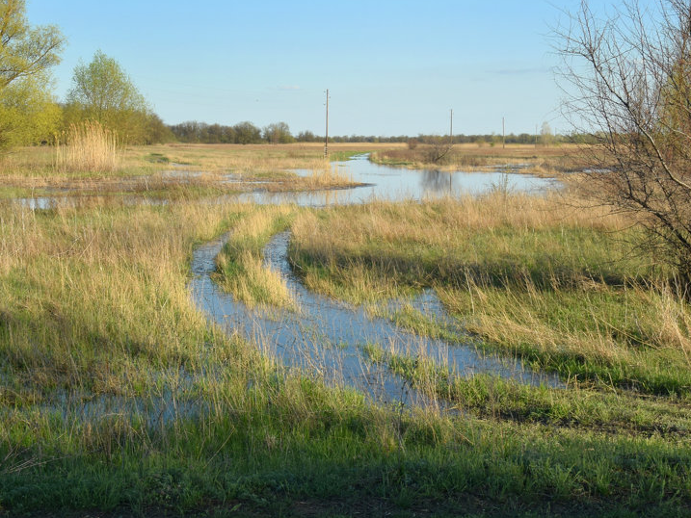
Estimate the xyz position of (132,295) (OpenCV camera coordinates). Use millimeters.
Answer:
(-3409, 575, 10705)

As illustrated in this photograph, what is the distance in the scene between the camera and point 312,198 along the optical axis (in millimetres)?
31431

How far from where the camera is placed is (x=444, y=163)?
2682 inches

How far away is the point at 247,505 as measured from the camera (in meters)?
4.33

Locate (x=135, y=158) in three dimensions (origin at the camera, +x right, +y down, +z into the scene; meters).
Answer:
(-17.06, -8.17, 53.73)

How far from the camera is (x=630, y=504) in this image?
14.6 feet

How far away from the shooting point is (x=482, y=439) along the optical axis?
19.0 ft

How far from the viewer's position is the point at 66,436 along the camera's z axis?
5558mm

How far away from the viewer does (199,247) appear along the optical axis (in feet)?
56.8

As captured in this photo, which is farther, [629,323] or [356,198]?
[356,198]

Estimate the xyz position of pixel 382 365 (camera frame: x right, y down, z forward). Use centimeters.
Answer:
(44, 130, 849)

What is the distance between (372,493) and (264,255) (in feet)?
40.1

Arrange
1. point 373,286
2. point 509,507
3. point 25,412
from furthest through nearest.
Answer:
point 373,286 → point 25,412 → point 509,507

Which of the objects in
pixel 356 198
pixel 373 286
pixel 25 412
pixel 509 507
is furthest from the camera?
pixel 356 198

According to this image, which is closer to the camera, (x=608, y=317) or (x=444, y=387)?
(x=444, y=387)

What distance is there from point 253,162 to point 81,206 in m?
37.8

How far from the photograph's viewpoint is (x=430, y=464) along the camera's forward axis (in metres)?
4.99

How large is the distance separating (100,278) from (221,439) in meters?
6.40

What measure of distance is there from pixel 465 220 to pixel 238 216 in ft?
25.1

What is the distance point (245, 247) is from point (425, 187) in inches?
994

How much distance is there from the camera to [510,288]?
1231 centimetres

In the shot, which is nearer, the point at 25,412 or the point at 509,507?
the point at 509,507

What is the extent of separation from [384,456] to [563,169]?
306 inches
